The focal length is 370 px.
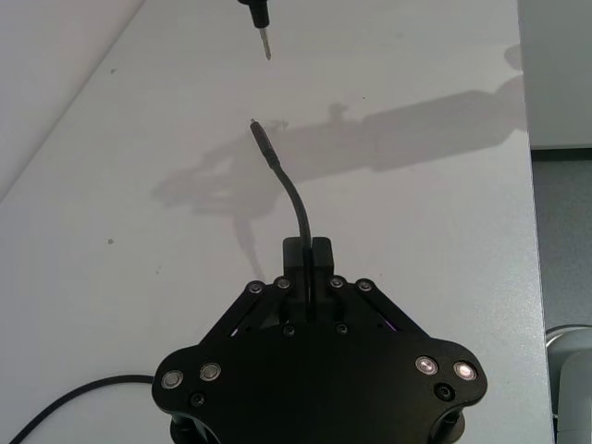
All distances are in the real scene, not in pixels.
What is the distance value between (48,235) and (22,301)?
0.181 ft

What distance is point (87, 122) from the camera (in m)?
0.361

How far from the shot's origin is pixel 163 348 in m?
0.213

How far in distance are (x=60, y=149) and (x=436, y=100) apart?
0.340 m

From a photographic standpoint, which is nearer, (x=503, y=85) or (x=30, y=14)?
(x=503, y=85)

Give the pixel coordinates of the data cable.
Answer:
(294, 198)

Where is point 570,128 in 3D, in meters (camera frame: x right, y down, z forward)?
(0.709, -0.230, 0.938)

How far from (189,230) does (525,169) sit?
9.03 inches

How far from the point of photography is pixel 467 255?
0.211 m

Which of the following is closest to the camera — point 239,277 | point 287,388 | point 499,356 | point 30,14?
point 287,388

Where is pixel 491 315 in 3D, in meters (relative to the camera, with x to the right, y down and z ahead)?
(0.103, 0.053, 0.192)

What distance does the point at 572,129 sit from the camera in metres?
0.940

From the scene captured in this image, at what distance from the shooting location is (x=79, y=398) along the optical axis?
7.99 inches

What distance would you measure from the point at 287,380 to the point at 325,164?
0.625 ft

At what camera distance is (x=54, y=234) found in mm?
287

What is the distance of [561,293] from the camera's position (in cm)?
84.2

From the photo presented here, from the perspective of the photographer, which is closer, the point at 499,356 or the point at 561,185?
the point at 499,356

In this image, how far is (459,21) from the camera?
1.070ft
